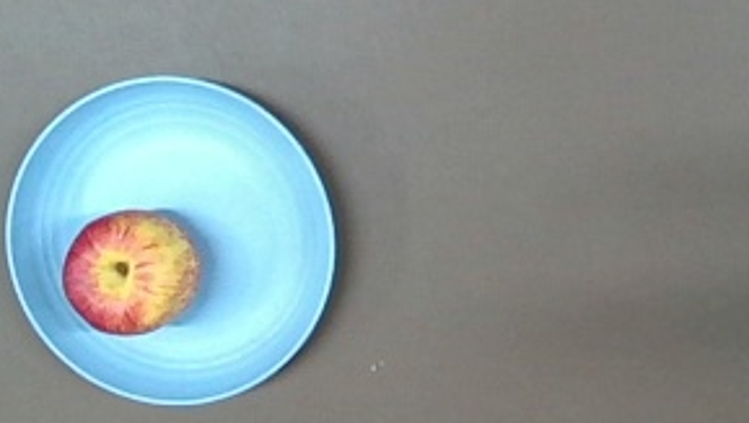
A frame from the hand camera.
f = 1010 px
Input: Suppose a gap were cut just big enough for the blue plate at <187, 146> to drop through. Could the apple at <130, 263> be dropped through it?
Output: Yes
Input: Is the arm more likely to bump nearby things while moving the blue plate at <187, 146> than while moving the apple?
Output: Yes
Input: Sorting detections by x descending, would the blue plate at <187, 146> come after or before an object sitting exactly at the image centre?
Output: After
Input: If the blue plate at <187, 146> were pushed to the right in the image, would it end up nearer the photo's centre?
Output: Yes
